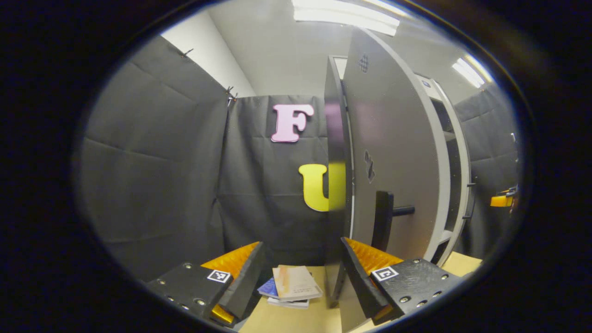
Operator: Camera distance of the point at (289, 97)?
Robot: 1019 mm.
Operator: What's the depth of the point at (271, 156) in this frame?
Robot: 923 mm.
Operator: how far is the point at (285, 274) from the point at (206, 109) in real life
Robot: 1186 mm.
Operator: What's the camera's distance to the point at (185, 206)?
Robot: 547 mm.
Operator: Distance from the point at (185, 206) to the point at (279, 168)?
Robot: 604 mm.
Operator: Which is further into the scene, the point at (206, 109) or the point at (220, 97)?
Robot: The point at (220, 97).
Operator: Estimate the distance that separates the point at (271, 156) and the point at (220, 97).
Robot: 660 mm.
